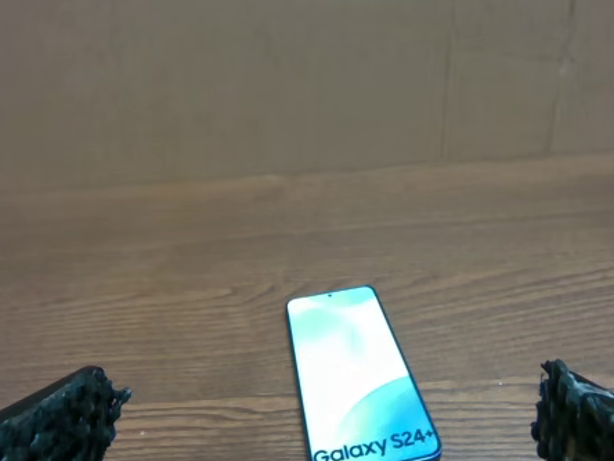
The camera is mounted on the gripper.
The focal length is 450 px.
> Out of the spot at pixel [127, 249] and the spot at pixel [490, 375], which one is the farther away?
the spot at pixel [127, 249]
> Out of the spot at pixel [68, 364] and the spot at pixel [472, 42], which one is the farther away?
the spot at pixel [472, 42]
> Out of the spot at pixel [192, 418] and the spot at pixel [346, 123], which one is the farther away?
the spot at pixel [346, 123]
> If I'm looking through this camera, how far away is the spot at pixel [295, 435] (m)? No need to be exact.
~0.28 meters
> Please compute the straight-line distance between the spot at pixel [490, 375] and the spot at pixel [127, 249]. (Unit: m) No need to be exact.
~0.38 meters
> Distance from the spot at pixel [472, 42] to the spot at pixel [192, 418] (m)? No need to be exact.
~0.51 meters
